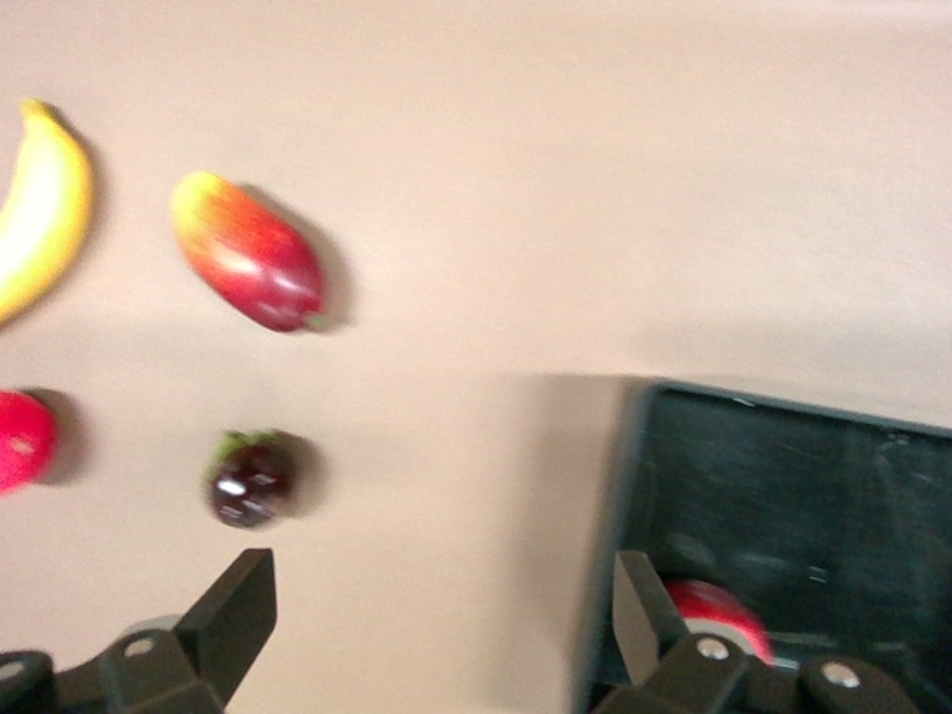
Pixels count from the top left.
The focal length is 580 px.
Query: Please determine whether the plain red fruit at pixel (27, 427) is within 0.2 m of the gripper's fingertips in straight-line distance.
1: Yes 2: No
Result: 2
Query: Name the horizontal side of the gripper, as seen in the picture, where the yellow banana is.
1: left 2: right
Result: 1
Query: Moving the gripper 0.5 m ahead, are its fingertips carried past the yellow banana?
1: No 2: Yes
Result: 2
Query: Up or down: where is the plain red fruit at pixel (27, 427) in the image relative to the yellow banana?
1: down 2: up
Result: 1
